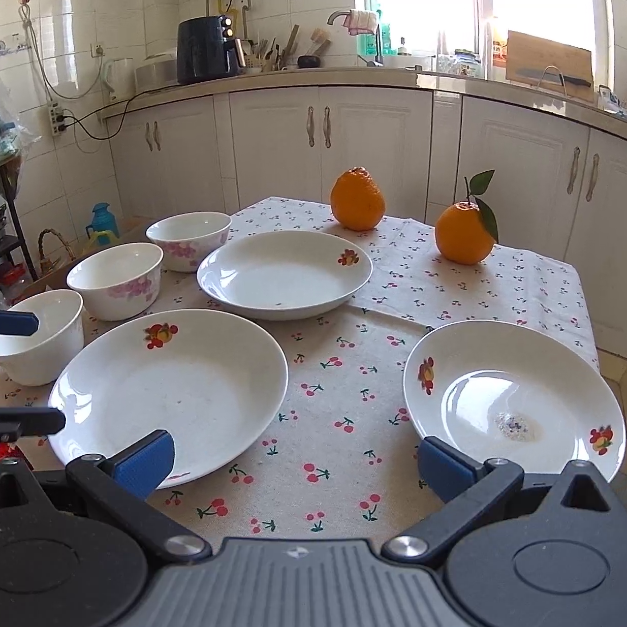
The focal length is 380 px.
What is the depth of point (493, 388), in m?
0.278
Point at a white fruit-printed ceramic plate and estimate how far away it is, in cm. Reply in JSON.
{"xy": [274, 276], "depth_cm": 43.6}
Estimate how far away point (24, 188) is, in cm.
131.6
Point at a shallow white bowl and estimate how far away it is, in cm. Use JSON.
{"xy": [37, 358], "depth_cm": 26.5}
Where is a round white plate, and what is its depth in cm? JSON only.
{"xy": [184, 377], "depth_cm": 30.1}
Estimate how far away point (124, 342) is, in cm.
30.9
